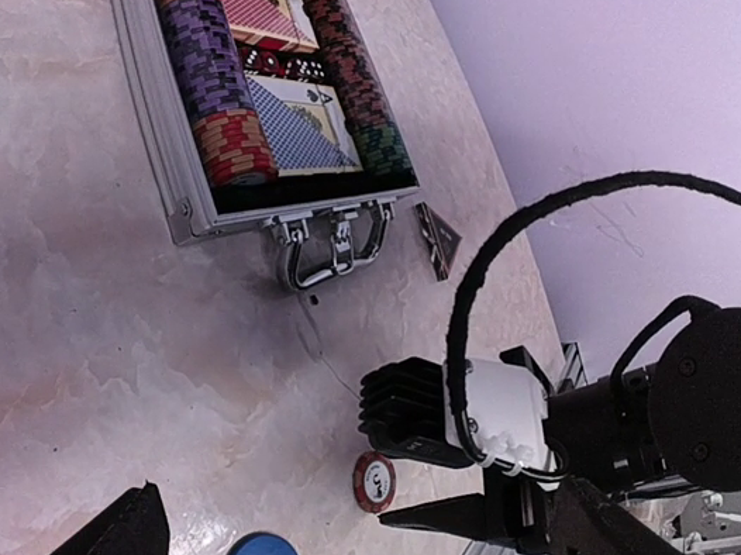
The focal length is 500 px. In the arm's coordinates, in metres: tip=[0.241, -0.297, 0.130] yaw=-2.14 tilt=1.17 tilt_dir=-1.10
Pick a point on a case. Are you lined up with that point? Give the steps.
Case: at (200, 211)
Going straight down, the gripper lands at: (111, 495)
Offset right in the picture: about 0.011 m
Offset up in the picture: about 0.120 m
Picture right, in the arm's axes = (cos(yaw), sin(yaw)) = (cos(-2.14), sin(-2.14)) = (-0.539, -0.842)
Picture up, in the arm's axes = (-sin(yaw), cos(yaw)) = (0.842, -0.539)
Move = offset right * picture right + offset up * picture up = 0.011 * (-0.539, -0.842) + 0.120 * (0.842, -0.539) = (0.095, -0.074) m
Goal = tip + move = (0.241, -0.297) + (0.095, -0.074) = (0.336, -0.371) m
Length of the move = sqrt(0.095^2 + (-0.074)^2) = 0.120 m
Lined up (within 0.02 m)? 0.120 >= 0.02, so no
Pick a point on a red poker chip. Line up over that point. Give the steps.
Red poker chip: at (372, 474)
Going straight down, the gripper lands at: (111, 495)
Offset right in the picture: about 0.163 m
Offset up in the picture: about 0.020 m
Picture right, in the arm's axes = (cos(yaw), sin(yaw)) = (cos(-2.14), sin(-2.14)) = (-0.539, -0.842)
Picture up, in the arm's axes = (-sin(yaw), cos(yaw)) = (0.842, -0.539)
Move = offset right * picture right + offset up * picture up = 0.163 * (-0.539, -0.842) + 0.020 * (0.842, -0.539) = (-0.071, -0.148) m
Goal = tip + move = (0.241, -0.297) + (-0.071, -0.148) = (0.170, -0.445) m
Length of the move = sqrt((-0.071)^2 + (-0.148)^2) = 0.164 m
Lined up already (within 0.02 m)? 0.164 >= 0.02, so no
